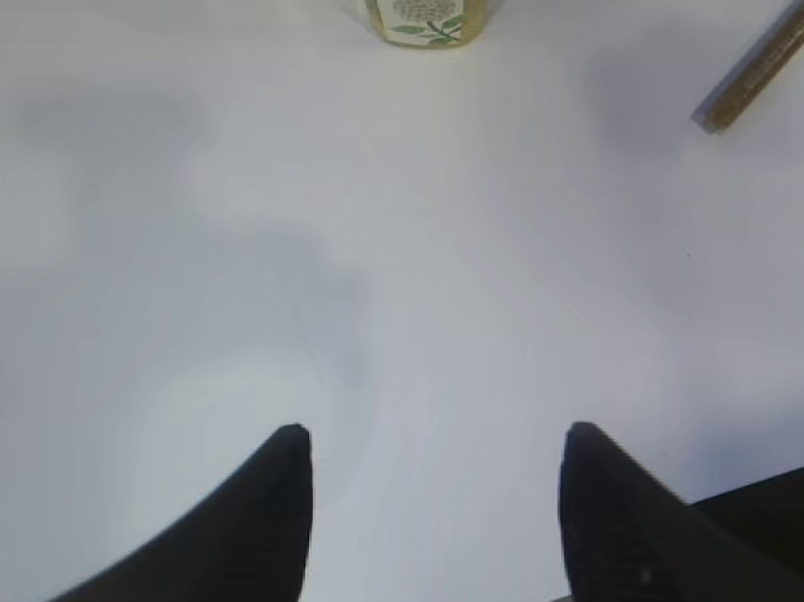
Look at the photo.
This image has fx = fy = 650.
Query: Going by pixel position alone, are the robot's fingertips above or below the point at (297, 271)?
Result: below
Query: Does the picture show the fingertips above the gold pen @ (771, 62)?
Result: no
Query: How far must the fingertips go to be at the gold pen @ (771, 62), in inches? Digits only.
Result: 12.2
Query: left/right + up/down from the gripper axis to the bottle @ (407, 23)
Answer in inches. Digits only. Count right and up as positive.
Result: -0.5, 3.2
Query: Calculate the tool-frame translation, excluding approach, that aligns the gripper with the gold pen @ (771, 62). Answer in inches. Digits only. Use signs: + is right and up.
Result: 6.7, 2.5
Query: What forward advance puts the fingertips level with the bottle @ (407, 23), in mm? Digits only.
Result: 239
